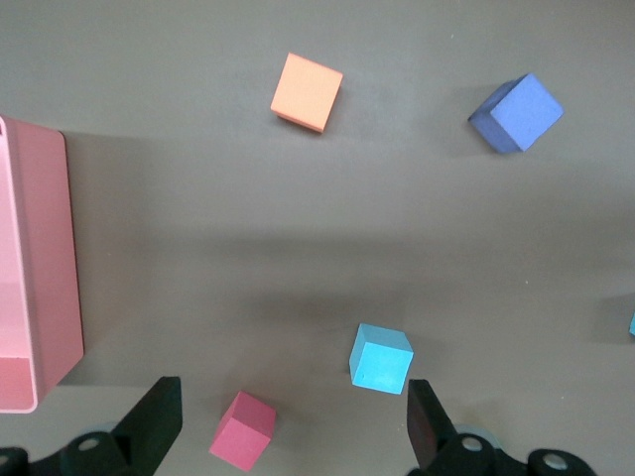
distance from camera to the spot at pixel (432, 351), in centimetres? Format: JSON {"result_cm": 52.4}
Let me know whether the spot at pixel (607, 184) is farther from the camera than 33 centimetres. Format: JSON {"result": true}
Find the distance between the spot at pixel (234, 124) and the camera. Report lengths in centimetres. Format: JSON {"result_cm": 45.9}
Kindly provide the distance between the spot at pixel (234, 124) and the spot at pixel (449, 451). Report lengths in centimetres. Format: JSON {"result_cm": 43.0}
